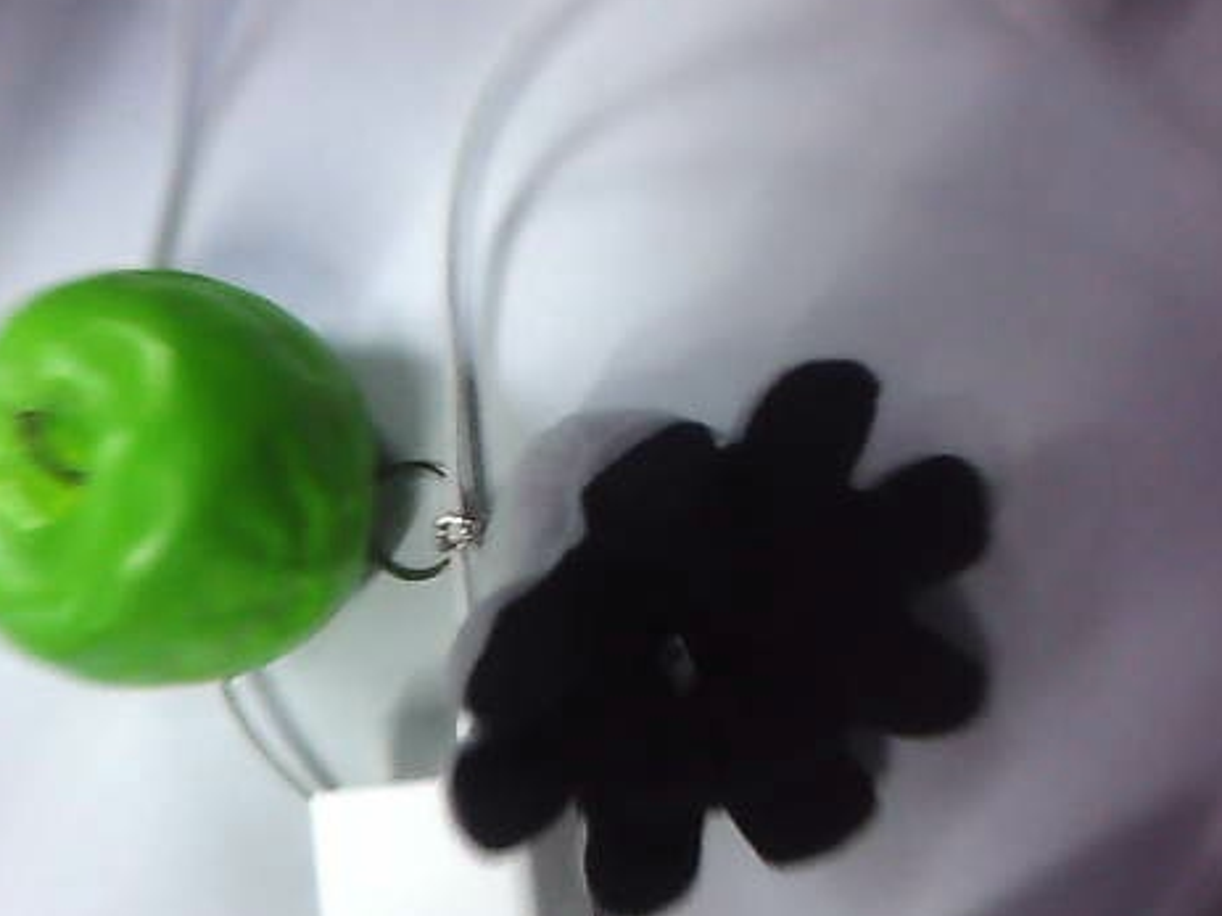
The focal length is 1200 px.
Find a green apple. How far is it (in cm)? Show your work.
Pixel: (162, 450)
Opposite edges: (160, 273), (160, 682)
Apparent span = 682 - 273 = 409 px
True span ≈ 7.3 cm
Distance from the camera = focal length * true span / apparent span = 1200 * 7.3 / 409 = 21.4 cm
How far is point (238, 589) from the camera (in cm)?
20.5
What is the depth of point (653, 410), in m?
0.226
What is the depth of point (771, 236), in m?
0.217
